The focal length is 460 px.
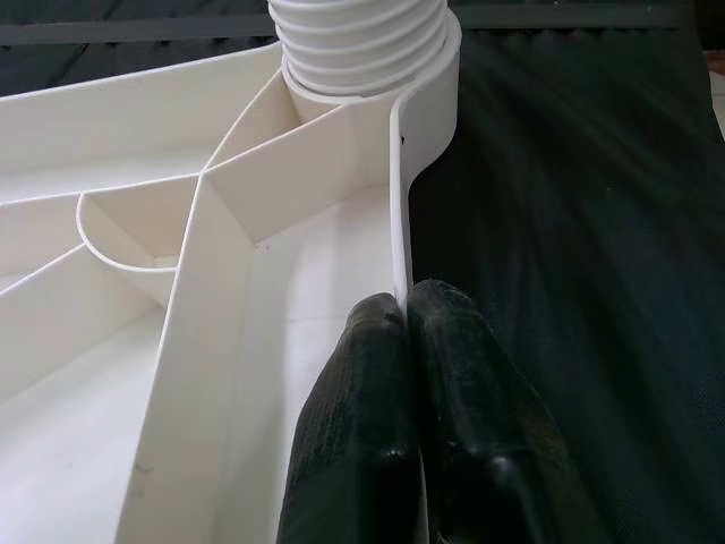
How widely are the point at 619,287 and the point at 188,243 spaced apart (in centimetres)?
12.3

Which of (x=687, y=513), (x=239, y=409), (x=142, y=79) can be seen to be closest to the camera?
(x=687, y=513)

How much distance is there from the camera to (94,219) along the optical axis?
0.165m

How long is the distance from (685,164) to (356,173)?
10.8 centimetres

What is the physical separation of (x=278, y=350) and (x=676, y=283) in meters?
0.119

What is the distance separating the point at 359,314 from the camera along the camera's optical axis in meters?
0.078

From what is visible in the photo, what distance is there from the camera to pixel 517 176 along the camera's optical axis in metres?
0.159

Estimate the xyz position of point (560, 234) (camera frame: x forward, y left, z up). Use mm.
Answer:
(144, -58, 10)

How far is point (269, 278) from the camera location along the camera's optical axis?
16.8 centimetres

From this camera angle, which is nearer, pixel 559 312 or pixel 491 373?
pixel 491 373

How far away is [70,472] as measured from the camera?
5.90 inches

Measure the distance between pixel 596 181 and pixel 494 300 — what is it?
56mm

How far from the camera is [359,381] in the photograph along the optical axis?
62 millimetres

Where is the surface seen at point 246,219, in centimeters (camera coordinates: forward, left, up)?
(16.7, 4.7, 1.7)

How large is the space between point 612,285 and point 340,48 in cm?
10.4

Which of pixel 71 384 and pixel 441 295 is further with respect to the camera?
pixel 71 384

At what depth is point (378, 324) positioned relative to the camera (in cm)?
7.2

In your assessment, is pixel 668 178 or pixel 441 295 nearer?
pixel 441 295

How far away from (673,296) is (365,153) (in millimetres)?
103

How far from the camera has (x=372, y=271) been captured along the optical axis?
149 millimetres

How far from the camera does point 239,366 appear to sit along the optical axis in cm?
14.8

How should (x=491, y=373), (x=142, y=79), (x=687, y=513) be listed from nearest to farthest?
(x=491, y=373), (x=687, y=513), (x=142, y=79)

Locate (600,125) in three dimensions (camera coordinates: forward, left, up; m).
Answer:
(0.168, -0.082, 0.051)
